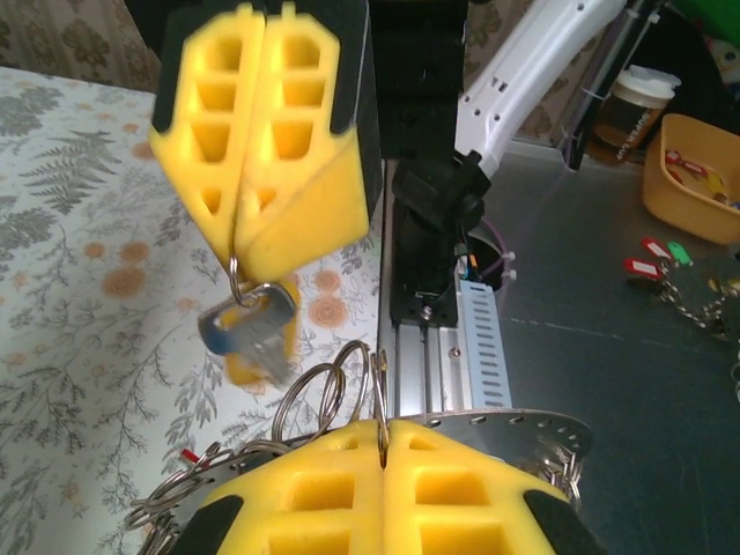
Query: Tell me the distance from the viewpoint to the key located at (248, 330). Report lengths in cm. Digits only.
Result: 11.4
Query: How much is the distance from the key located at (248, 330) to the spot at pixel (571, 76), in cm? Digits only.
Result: 72.9
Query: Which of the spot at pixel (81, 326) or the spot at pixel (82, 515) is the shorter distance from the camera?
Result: spot at pixel (82, 515)
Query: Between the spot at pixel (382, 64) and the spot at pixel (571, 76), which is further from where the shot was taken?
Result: spot at pixel (571, 76)
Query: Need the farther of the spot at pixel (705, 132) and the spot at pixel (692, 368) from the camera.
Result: spot at pixel (705, 132)
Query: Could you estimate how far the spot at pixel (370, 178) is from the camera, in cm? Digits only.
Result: 12.1
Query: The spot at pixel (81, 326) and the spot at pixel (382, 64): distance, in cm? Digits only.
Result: 39.0
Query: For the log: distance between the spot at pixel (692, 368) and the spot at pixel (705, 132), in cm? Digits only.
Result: 47.7
